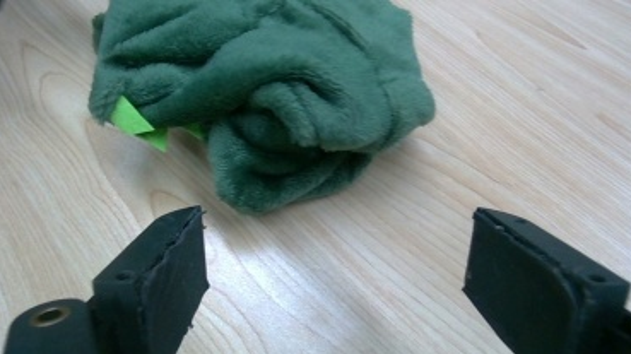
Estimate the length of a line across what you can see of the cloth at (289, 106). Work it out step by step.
Real size ≈ 13.5 cm
Edge pixels: (89, 106), (435, 106)
Size in the image = 435 − 89 = 346 px
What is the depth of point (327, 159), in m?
0.152
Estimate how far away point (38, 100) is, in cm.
18.8
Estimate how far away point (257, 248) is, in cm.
15.9
